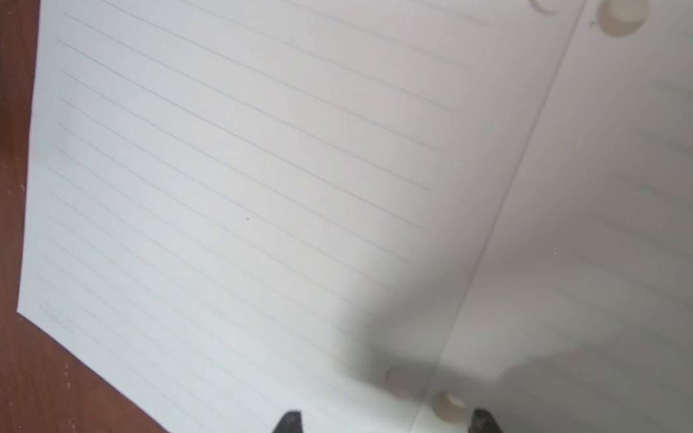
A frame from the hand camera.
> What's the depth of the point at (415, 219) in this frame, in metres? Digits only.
0.10
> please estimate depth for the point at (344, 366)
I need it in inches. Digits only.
5
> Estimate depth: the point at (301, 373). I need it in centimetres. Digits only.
12
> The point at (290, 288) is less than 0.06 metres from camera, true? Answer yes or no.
no
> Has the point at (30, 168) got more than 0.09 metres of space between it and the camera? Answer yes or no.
yes
